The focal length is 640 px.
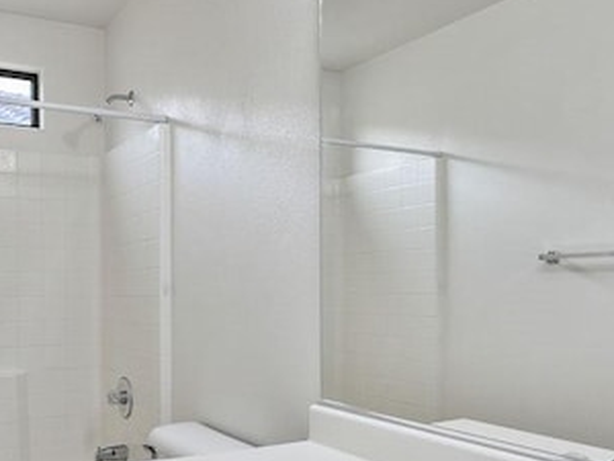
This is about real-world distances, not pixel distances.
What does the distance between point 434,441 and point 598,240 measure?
48cm

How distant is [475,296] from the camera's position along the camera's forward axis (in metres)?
1.34

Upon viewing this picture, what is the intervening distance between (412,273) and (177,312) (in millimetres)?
1265

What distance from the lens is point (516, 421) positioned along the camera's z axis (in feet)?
4.06

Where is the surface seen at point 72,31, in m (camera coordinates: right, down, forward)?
(-1.20, -1.01, 3.21)

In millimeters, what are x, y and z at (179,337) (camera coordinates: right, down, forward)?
(-508, 422, 2456)

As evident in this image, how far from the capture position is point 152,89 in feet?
9.00

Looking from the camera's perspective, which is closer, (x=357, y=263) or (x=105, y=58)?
(x=357, y=263)

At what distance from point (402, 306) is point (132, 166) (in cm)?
173

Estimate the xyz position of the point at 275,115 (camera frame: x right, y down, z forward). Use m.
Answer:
(-0.11, -0.34, 1.96)

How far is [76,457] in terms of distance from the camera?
2968mm

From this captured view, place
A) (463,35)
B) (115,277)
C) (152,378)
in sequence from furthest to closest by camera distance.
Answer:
1. (115,277)
2. (152,378)
3. (463,35)

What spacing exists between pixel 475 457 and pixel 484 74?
0.73 meters

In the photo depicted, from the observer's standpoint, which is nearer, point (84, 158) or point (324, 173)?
point (324, 173)

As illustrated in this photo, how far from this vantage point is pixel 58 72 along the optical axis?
317 cm

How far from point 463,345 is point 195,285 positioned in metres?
1.24

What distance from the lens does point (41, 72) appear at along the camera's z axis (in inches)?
123

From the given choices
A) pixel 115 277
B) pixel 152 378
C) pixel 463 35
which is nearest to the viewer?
pixel 463 35

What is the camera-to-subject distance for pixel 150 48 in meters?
2.78

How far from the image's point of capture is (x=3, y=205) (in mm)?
2914

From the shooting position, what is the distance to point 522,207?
127 cm

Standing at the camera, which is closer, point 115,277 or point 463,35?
point 463,35

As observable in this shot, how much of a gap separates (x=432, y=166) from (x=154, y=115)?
4.87 ft
